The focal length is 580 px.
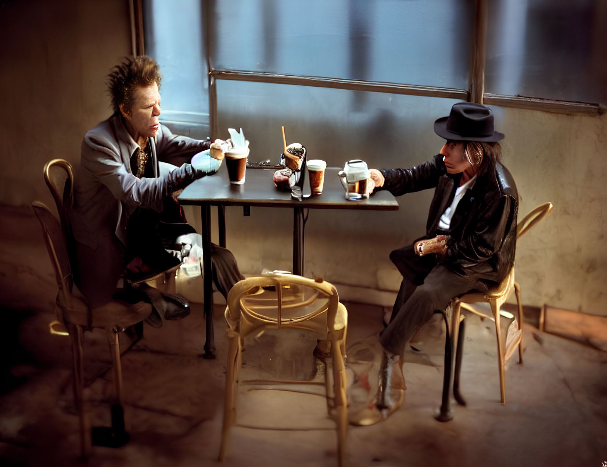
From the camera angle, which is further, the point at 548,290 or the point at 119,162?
the point at 548,290

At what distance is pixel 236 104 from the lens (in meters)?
3.23

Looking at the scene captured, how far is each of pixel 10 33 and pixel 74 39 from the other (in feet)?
1.04

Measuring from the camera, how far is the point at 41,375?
9.74 ft

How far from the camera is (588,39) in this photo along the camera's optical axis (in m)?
2.84

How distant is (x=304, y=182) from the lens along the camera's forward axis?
2.87 metres

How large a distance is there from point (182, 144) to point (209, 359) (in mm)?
1154

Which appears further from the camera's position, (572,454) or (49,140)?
(49,140)

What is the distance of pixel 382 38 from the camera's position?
3.04 meters

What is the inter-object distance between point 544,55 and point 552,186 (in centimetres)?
68

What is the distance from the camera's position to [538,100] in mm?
2988

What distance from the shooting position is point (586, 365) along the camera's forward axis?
3.04 metres

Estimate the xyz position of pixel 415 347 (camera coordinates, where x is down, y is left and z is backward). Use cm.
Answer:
(62, -61, -318)

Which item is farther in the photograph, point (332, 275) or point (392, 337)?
point (332, 275)

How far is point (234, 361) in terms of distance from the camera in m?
2.45

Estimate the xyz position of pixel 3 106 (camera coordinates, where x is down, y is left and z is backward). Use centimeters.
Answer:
(-68, 160, -310)

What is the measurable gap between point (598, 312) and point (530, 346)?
0.47m

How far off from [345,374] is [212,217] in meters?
1.43

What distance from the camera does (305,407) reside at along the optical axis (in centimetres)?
276

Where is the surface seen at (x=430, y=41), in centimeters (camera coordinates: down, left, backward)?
(-99, -66, -301)

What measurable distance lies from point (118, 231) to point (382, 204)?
1309 mm
